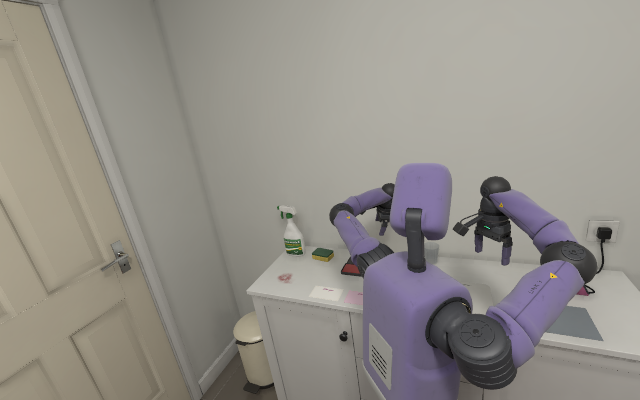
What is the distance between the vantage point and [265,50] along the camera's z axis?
4.369ft

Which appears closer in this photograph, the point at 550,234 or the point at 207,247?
the point at 550,234

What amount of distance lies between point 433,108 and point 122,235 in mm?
1430

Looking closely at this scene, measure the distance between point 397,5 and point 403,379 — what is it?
3.835ft

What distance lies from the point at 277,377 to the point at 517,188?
4.502ft

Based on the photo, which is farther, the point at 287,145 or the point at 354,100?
the point at 287,145

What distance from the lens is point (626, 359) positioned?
81.9 centimetres

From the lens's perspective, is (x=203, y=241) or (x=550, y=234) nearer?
(x=550, y=234)

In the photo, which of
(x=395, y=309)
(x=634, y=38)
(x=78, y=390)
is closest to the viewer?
(x=395, y=309)

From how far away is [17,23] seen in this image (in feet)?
3.323

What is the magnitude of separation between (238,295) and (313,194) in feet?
3.243

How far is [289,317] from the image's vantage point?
4.260 ft

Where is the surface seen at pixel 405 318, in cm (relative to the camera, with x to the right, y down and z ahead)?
(15.6, 21.7, 54.7)

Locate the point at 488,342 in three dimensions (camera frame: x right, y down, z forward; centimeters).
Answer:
(26.3, 22.2, 46.7)

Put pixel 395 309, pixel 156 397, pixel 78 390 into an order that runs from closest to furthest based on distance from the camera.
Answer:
pixel 395 309 → pixel 78 390 → pixel 156 397

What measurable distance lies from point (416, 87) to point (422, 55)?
111mm

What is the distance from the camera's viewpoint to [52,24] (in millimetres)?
1090

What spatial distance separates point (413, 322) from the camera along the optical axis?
541mm

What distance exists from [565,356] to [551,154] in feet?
2.148

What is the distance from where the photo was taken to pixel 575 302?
991 mm

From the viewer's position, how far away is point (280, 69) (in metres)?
1.336

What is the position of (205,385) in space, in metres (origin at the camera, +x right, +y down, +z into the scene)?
(-0.680, 1.102, 1.778)

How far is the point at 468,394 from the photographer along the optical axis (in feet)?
3.498
